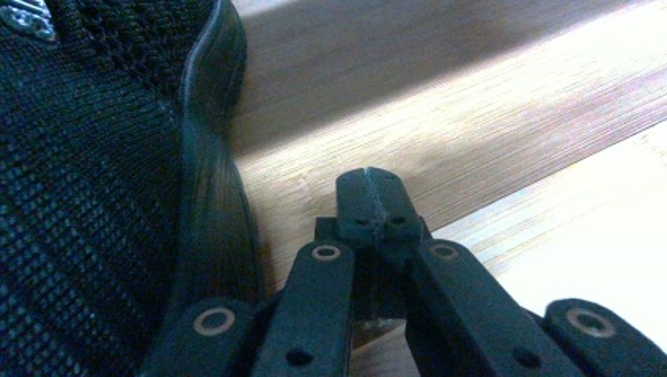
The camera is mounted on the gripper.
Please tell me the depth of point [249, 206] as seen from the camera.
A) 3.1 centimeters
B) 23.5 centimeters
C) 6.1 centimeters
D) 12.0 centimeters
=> D
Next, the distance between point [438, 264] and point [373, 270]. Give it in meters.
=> 0.017 meters
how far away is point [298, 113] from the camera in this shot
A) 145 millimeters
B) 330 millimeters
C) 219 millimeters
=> A
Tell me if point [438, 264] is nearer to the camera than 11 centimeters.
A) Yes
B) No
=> A
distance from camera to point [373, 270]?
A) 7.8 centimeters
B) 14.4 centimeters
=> A
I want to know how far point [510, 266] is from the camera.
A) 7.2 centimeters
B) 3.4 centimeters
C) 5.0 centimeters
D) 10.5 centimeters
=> D
